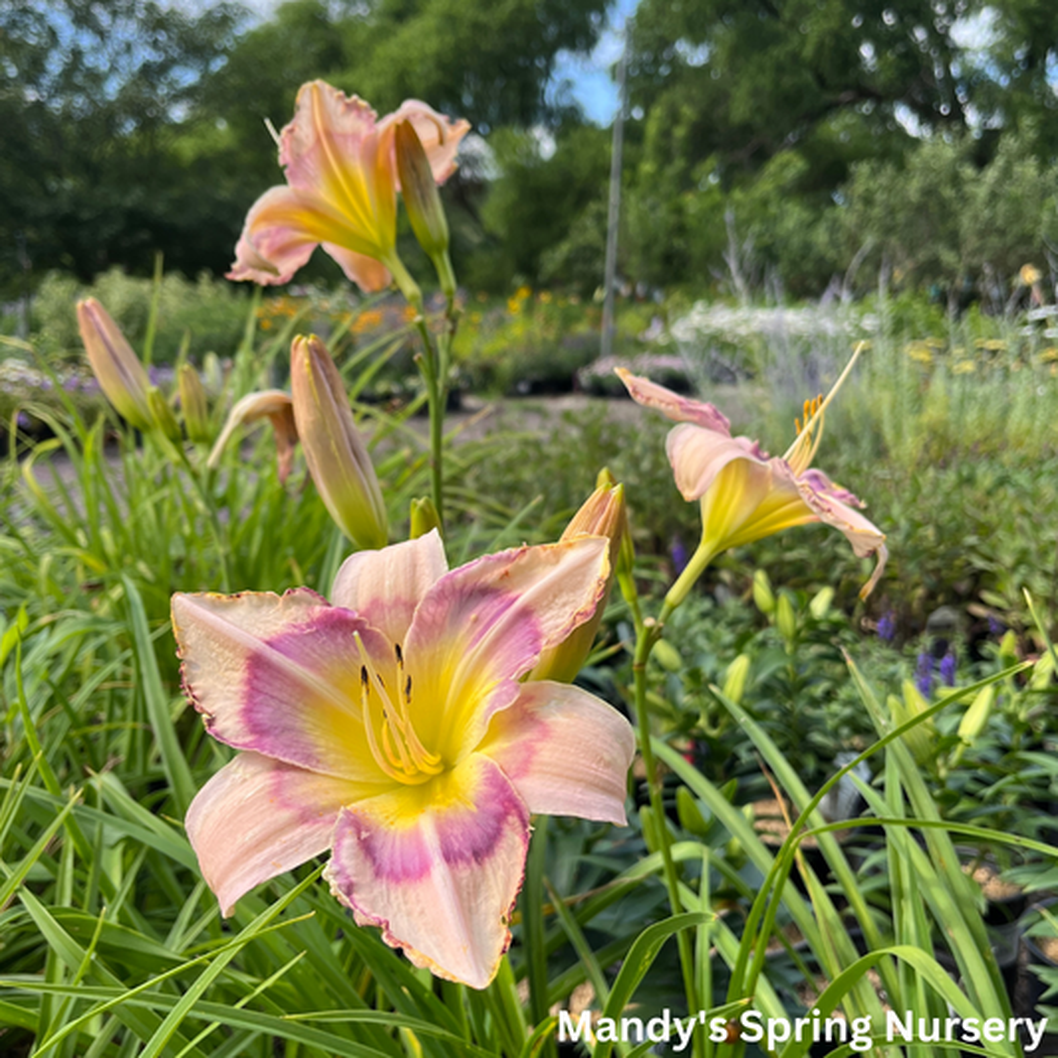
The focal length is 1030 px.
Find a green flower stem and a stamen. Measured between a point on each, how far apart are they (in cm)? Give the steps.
Green flower stem: at (660, 802), depth ≈ 36.0 cm
Stamen: at (394, 727), depth ≈ 30.1 cm
Difference in the image plane ≈ 9.3 cm
Depth difference = 36.0 − 30.1 = 5.9 cm
Distance = √(difference in the image plane² + depth difference²) = √(9.3² + 5.9²) = 11.0 cm
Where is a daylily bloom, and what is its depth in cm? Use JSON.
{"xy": [403, 739], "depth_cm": 31.6}
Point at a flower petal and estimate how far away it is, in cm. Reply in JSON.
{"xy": [437, 868], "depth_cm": 27.5}
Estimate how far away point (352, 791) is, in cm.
30.9
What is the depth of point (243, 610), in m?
0.32
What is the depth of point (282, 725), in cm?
30.8
